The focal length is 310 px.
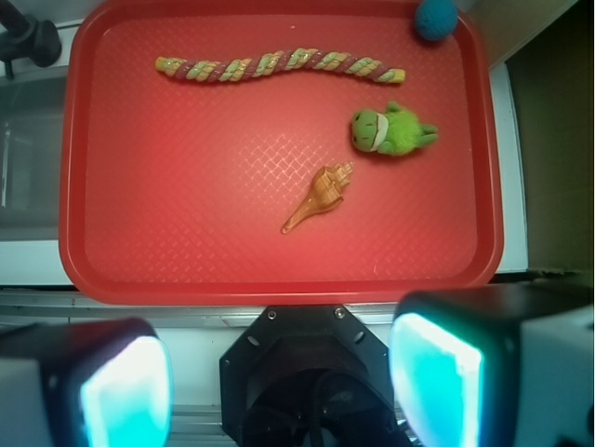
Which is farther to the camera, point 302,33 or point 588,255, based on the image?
point 302,33

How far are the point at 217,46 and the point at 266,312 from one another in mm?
263

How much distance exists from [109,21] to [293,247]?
30.0 cm

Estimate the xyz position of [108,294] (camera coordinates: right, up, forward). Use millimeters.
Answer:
(-158, -60, 271)

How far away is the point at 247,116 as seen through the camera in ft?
0.967

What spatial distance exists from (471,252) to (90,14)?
44.8cm

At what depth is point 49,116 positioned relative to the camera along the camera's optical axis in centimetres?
30.3

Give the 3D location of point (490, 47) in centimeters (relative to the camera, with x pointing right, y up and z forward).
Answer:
(20.6, 17.9, 28.1)

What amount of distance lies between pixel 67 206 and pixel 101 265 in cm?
6.3

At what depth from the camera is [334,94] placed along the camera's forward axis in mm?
296

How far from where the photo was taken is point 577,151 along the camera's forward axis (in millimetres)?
226

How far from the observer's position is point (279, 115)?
0.968 ft

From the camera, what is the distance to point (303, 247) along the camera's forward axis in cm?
28.7

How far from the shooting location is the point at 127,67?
29.7cm

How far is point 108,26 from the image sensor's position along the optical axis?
0.298 m

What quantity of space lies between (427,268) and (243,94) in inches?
9.58

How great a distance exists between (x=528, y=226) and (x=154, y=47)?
0.412 metres

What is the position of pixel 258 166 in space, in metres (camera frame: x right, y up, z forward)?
(-0.022, 0.059, 0.292)

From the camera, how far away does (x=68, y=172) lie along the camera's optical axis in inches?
10.82
